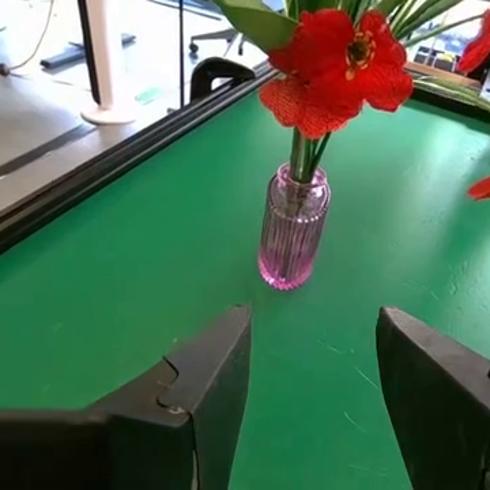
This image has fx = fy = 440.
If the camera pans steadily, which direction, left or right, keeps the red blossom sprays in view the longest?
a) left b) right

b

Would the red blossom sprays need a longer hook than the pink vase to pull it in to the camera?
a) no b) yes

a

